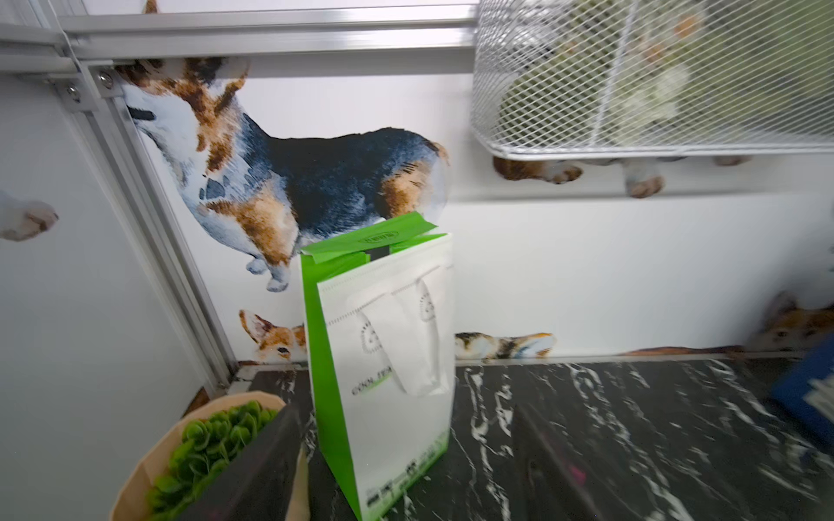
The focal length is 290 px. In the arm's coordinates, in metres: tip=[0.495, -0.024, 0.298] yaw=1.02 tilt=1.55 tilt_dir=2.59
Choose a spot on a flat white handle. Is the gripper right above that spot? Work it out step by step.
Flat white handle: pixel (402, 344)
Spot straight below the gripper: below the picture
Error right in the picture ≈ -0.004 m
Error up in the picture ≈ 0.102 m
Picture right, in the arm's axes = (cos(yaw), sin(yaw)) = (cos(1.02), sin(1.02)) = (0.523, 0.852)
Picture up, in the arm's axes = (-sin(yaw), cos(yaw)) = (-0.852, 0.523)
Move = error right · picture right + error up · picture up = -0.004 · (0.523, 0.852) + 0.102 · (-0.852, 0.523) = (-0.089, 0.050) m
Goal = tip + move = (0.495, -0.024) + (-0.089, 0.050) = (0.406, 0.026) m
Distance to move = √((-0.089)² + 0.050²) = 0.102 m
Lined up (within 0.02 m)? 0.102 ≥ 0.02, so no
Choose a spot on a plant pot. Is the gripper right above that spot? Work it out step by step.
Plant pot: pixel (162, 458)
Spot straight below the gripper: below the picture
Error right in the picture ≈ -0.213 m
Error up in the picture ≈ 0.084 m
Picture right, in the arm's axes = (cos(yaw), sin(yaw)) = (cos(1.02), sin(1.02)) = (0.523, 0.852)
Picture up, in the arm's axes = (-sin(yaw), cos(yaw)) = (-0.852, 0.523)
Move = error right · picture right + error up · picture up = -0.213 · (0.523, 0.852) + 0.084 · (-0.852, 0.523) = (-0.183, -0.138) m
Goal = tip + move = (0.495, -0.024) + (-0.183, -0.138) = (0.312, -0.162) m
Distance to move = √((-0.183)² + (-0.138)²) = 0.229 m
Lined up (within 0.02 m)? 0.229 ≥ 0.02, so no
